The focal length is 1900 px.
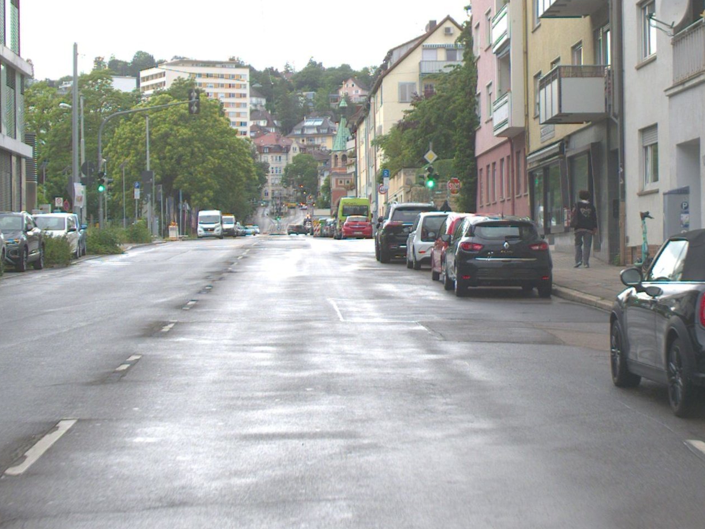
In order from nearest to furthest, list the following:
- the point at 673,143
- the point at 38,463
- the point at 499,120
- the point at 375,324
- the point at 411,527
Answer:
the point at 411,527 → the point at 38,463 → the point at 375,324 → the point at 673,143 → the point at 499,120

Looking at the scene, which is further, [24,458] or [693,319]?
[693,319]

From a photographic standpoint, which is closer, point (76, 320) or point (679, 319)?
point (679, 319)

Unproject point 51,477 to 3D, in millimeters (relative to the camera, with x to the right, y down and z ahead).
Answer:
(-1669, 1171, 10537)

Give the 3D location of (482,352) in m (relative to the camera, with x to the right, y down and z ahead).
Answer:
(1.34, 0.90, 19.60)

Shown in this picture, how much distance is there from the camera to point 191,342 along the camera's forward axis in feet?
69.8

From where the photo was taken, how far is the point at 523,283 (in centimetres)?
3429

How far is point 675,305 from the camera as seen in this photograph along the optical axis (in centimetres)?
1484

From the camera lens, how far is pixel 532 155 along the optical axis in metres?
65.3

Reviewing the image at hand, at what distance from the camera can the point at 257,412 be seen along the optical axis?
46.5 ft

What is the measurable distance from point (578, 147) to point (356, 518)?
44.9 meters

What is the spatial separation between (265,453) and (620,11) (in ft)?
117

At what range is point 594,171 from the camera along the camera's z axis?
5126cm

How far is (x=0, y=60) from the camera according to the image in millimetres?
72856

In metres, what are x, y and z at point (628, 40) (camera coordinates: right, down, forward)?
(6.47, -5.20, 44.57)

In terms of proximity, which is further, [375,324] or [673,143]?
[673,143]

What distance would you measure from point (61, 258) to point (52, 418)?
39.5 meters

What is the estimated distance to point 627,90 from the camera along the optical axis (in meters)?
44.7

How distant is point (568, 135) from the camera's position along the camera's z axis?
5551 cm

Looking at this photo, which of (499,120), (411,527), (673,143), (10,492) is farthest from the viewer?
(499,120)

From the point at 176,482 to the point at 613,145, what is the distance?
37783 mm

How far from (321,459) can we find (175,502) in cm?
167

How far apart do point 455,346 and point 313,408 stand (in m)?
6.58
